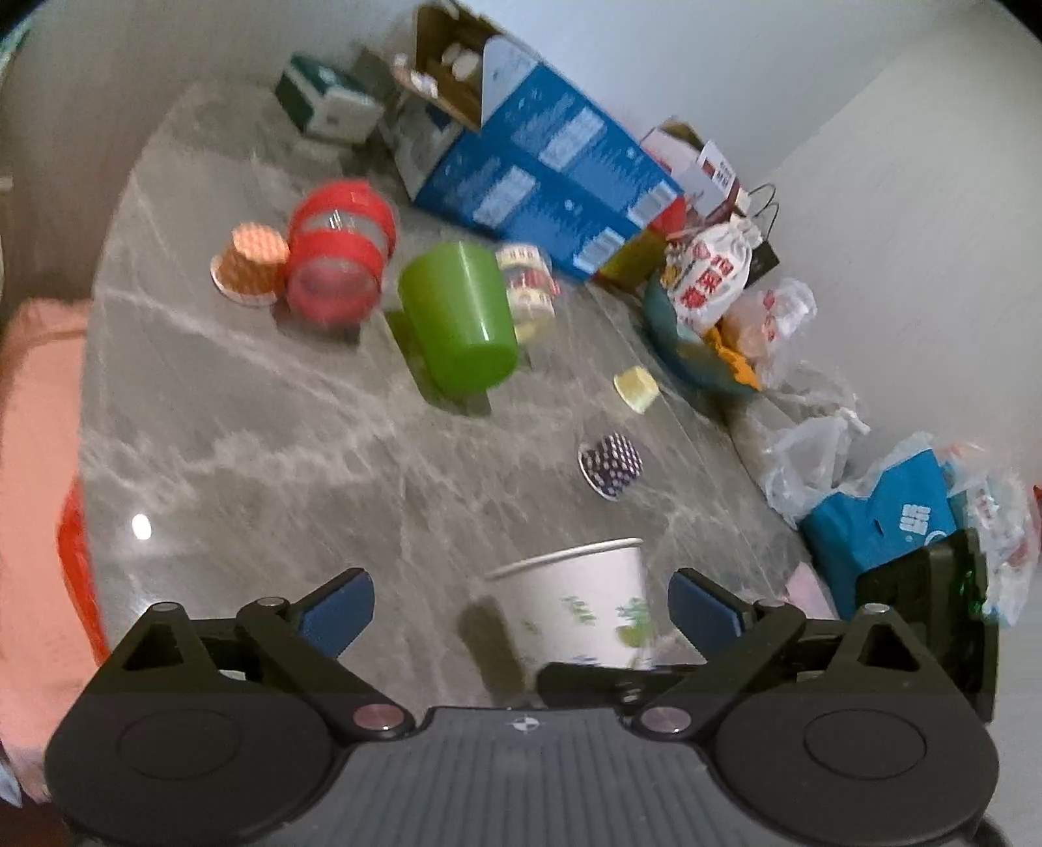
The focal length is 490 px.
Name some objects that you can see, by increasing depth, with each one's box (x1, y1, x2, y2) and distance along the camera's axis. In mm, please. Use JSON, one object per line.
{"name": "white paper cup", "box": [486, 539, 653, 686], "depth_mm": 172}
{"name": "red jar", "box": [287, 180, 397, 327], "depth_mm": 225}
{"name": "green plastic cup", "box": [399, 242, 519, 395], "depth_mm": 272}
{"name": "black polka dot cupcake liner", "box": [578, 433, 643, 502], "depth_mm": 343}
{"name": "green and white box", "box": [275, 53, 384, 145], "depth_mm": 367}
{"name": "blue cardboard box", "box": [385, 6, 682, 280], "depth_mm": 420}
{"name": "small yellow cup", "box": [613, 366, 660, 414], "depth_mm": 475}
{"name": "white plastic bag", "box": [661, 216, 763, 337], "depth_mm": 573}
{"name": "blue bag", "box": [800, 450, 957, 619], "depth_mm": 593}
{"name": "white plastic bag", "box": [720, 278, 817, 387], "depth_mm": 611}
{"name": "white plastic bag", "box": [727, 362, 869, 528], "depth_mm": 638}

